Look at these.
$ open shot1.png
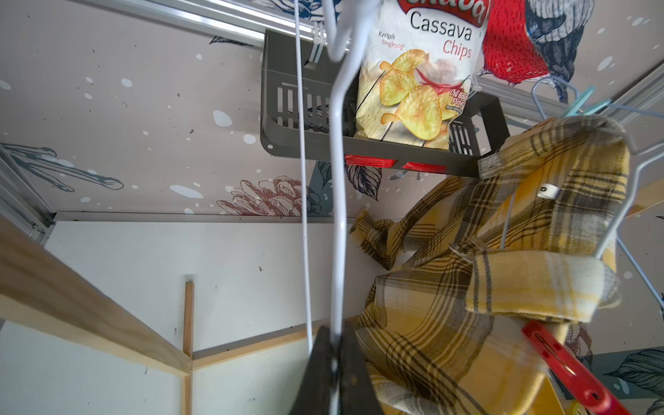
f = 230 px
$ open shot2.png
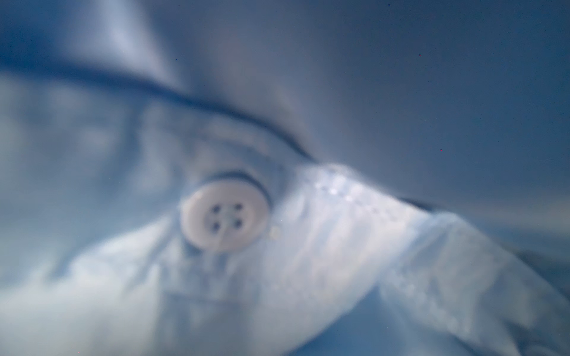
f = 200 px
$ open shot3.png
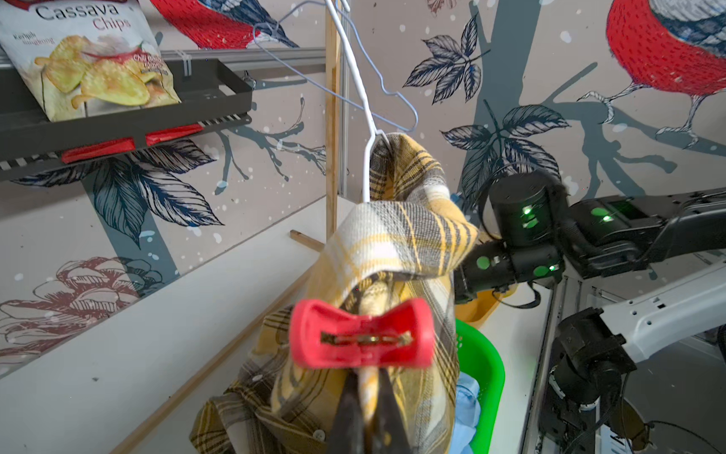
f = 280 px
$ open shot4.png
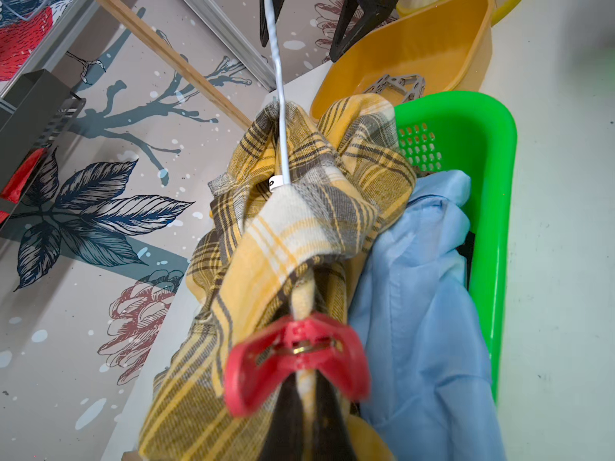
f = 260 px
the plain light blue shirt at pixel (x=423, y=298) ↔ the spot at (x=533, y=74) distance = 29.7cm
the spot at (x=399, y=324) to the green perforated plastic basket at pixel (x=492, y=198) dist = 9.6cm
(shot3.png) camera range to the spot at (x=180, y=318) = 56.5cm
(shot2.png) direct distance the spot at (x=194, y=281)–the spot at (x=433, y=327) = 11.0cm
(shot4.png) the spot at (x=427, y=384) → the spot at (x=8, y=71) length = 79.2cm
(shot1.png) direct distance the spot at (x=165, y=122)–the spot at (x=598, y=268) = 55.3cm
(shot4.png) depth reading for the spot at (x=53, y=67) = 46.4cm
